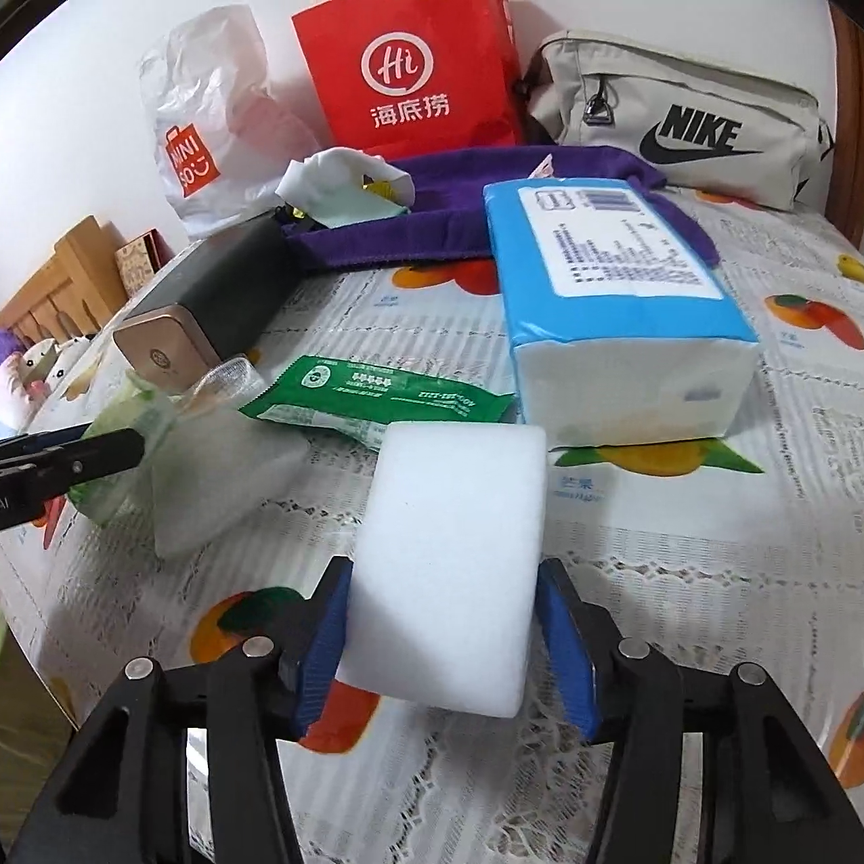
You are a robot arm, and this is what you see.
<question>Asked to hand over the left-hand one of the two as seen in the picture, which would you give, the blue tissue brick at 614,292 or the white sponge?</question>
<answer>the white sponge</answer>
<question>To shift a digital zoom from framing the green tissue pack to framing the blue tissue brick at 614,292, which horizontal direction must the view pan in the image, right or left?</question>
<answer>right</answer>
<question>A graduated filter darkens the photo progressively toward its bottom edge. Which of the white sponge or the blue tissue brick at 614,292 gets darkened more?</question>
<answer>the white sponge</answer>
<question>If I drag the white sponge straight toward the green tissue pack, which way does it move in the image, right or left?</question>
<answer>left</answer>
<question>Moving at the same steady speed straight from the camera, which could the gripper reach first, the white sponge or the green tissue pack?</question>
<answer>the white sponge</answer>
